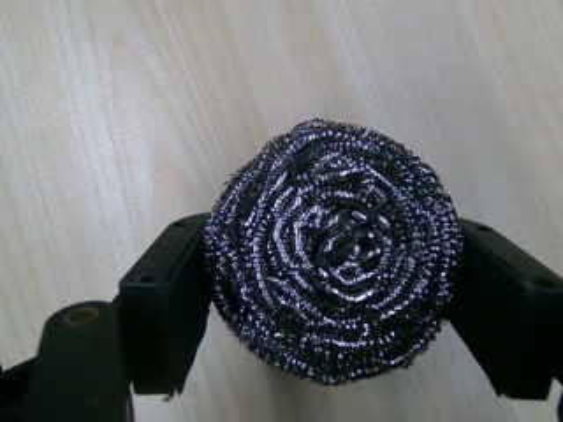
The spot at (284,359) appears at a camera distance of 0.078 meters.
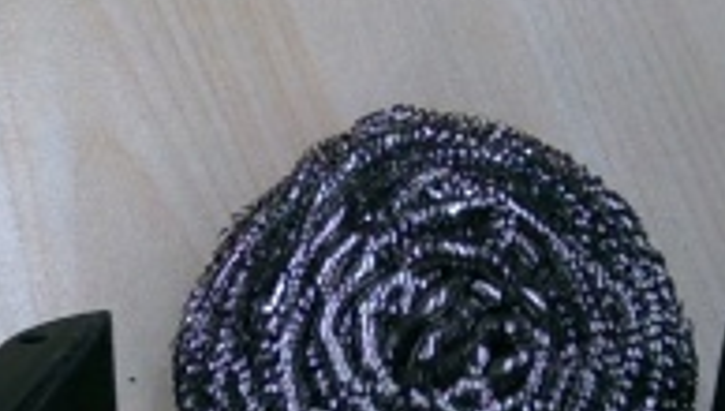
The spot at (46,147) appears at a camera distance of 0.128 meters.
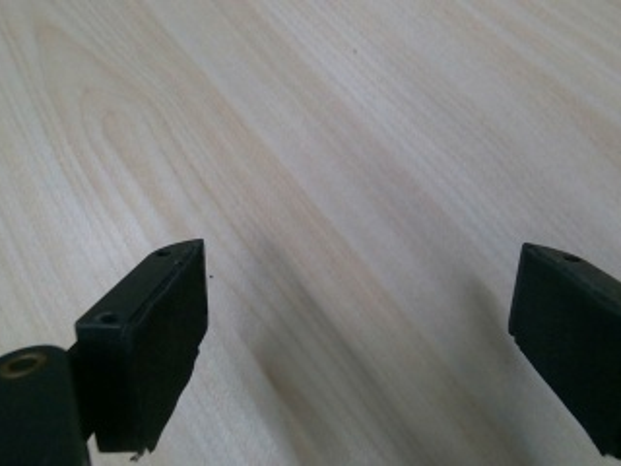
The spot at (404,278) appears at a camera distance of 0.119 meters.
